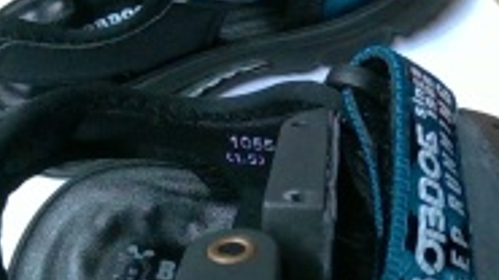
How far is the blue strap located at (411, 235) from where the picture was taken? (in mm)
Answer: Seen from the camera, the blue strap located at (411, 235) lies at a depth of 85 mm.
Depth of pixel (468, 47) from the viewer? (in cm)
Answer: Along the camera's viewing axis, pixel (468, 47) is 21.2 cm out.
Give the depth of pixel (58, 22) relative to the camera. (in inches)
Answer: Along the camera's viewing axis, pixel (58, 22) is 8.7 in out.
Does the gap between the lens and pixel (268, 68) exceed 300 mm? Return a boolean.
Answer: False
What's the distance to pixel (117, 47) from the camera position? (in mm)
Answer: The depth of pixel (117, 47) is 172 mm.
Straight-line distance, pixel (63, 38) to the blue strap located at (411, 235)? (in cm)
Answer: The vector from pixel (63, 38) to the blue strap located at (411, 235) has a length of 11.7 cm.
